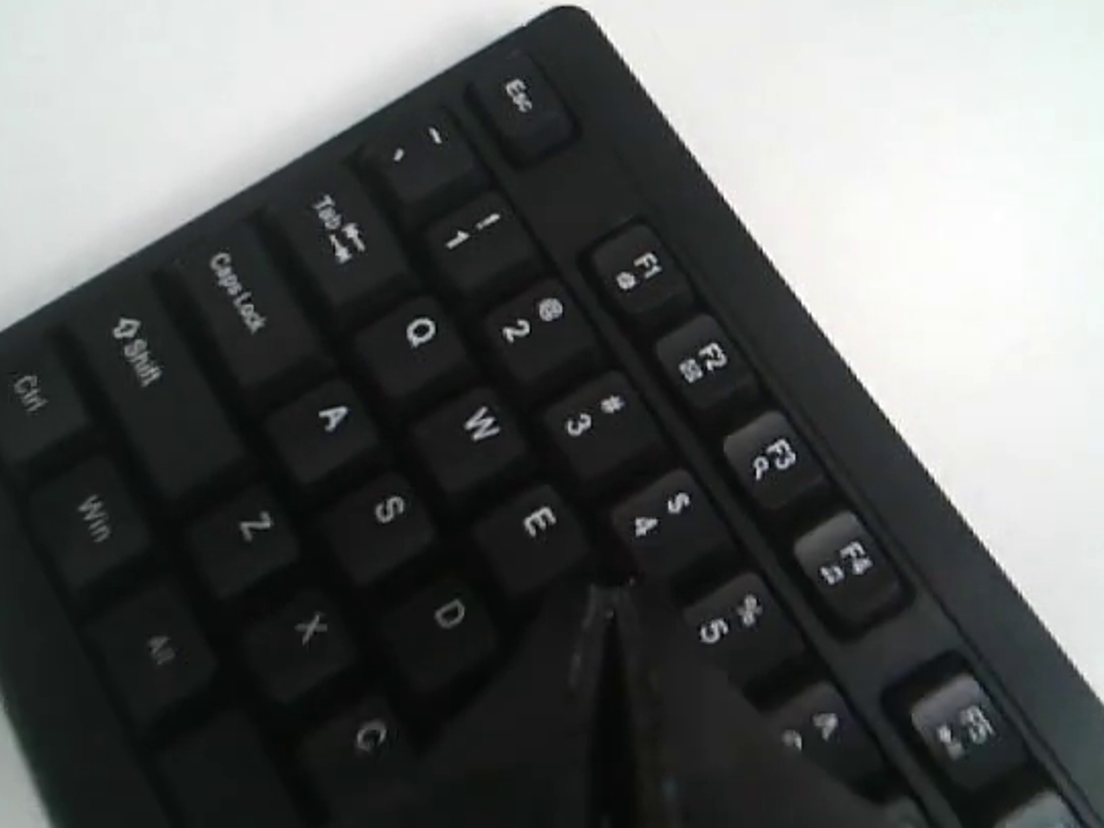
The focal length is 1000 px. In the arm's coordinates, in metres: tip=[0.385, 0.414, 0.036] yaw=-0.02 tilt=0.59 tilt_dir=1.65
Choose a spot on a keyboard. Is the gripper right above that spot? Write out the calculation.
Keyboard: at (277, 479)
Going straight down, the gripper lands at: (614, 702)
Error right in the image: about -0.054 m
Error up in the image: about 0.033 m
Image right, in the arm's axes = (cos(yaw), sin(yaw)) = (cos(-0.02), sin(-0.02)) = (1.000, -0.020)
Image up, in the arm's axes = (-sin(yaw), cos(yaw)) = (0.020, 1.000)
Move = error right * image right + error up * image up = -0.054 * (1.000, -0.020) + 0.033 * (0.020, 1.000) = (-0.053, 0.034) m
Target = tip + move = (0.385, 0.414) + (-0.053, 0.034) = (0.332, 0.448) m
Length of the move = sqrt((-0.053)^2 + 0.034^2) = 0.063 m
Lined up (within 0.02 m)? 0.063 >= 0.02, so no
